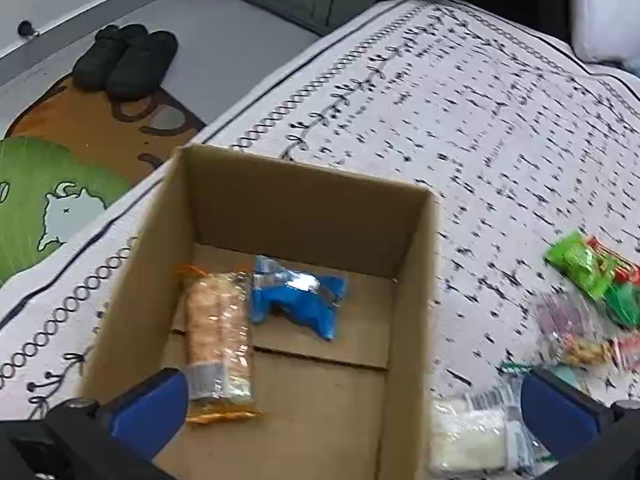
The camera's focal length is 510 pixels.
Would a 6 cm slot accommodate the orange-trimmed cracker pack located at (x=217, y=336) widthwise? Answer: yes
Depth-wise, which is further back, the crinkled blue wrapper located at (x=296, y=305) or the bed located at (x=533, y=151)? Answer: the bed
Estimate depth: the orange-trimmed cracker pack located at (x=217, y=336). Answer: 0.29 m
